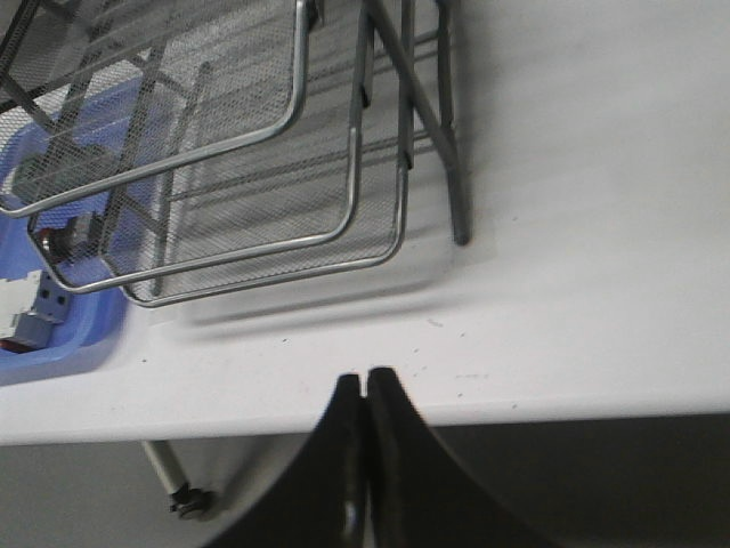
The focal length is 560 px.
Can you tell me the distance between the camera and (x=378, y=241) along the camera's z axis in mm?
385

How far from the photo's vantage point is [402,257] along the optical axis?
1.304ft

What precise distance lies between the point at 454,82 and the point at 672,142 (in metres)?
0.167

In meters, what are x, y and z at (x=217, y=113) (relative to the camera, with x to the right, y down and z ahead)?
(-0.075, -0.077, 0.295)

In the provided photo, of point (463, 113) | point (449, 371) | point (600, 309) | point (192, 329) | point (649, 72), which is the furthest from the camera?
point (192, 329)

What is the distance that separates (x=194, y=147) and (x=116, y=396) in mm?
276

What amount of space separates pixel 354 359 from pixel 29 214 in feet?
0.738

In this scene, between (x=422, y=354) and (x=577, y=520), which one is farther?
(x=577, y=520)

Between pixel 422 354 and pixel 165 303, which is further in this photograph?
pixel 165 303

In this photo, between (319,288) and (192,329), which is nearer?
(319,288)

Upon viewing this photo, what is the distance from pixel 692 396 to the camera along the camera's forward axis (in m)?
0.282

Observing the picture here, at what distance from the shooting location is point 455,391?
0.339 m

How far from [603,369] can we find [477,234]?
0.385ft

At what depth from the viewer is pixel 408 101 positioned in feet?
1.167

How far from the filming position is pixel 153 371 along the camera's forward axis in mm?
464

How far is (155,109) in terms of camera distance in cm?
33.7

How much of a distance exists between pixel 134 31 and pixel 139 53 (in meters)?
0.031

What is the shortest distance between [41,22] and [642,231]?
1.491 ft

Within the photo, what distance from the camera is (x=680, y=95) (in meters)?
0.353

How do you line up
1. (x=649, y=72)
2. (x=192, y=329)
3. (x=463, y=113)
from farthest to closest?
(x=192, y=329) → (x=463, y=113) → (x=649, y=72)

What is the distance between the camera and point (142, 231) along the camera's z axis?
18.92 inches

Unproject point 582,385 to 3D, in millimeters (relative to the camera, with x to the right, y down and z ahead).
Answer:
(120, 68, 308)

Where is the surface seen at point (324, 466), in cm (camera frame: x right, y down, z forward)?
(-0.5, 2.8, 7.8)
